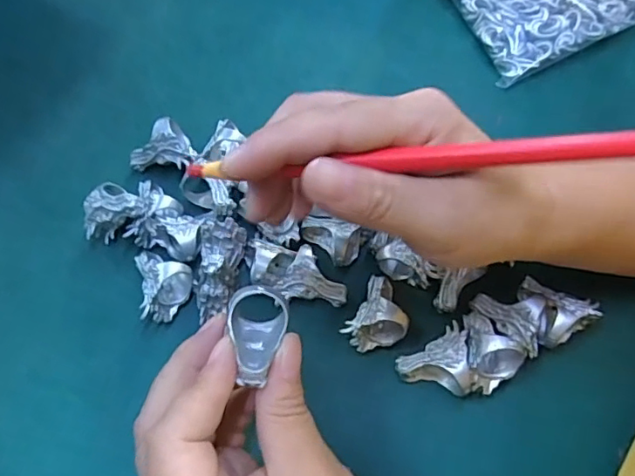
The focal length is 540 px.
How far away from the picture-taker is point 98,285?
30.8cm

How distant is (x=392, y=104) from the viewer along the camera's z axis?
192 mm

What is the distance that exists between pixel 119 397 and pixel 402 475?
0.494 ft

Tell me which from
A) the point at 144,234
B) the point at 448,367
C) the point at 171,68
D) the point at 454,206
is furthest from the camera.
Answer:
the point at 171,68

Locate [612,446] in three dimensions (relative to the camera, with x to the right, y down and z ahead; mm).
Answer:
(147, 104, 269)

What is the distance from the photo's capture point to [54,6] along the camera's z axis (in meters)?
0.402

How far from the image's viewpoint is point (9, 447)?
10.58 inches

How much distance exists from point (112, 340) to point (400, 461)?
0.166m

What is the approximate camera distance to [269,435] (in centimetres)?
19.5

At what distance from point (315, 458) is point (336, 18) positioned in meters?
0.310

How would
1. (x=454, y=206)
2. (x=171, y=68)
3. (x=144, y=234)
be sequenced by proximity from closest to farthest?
(x=454, y=206) < (x=144, y=234) < (x=171, y=68)

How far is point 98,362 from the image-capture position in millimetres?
290

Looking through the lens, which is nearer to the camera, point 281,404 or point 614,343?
point 281,404

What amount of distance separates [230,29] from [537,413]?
0.319 m

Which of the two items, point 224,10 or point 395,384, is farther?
point 224,10

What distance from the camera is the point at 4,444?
269 millimetres

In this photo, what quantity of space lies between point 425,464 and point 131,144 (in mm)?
256

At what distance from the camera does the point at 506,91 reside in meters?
0.360

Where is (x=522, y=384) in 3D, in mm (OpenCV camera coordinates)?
(106, 76, 280)

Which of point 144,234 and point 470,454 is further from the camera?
point 144,234

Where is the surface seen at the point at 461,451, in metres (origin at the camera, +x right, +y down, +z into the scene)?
(0.072, 0.106, 0.269)

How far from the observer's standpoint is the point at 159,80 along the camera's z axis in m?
0.372

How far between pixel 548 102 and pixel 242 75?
20.6cm
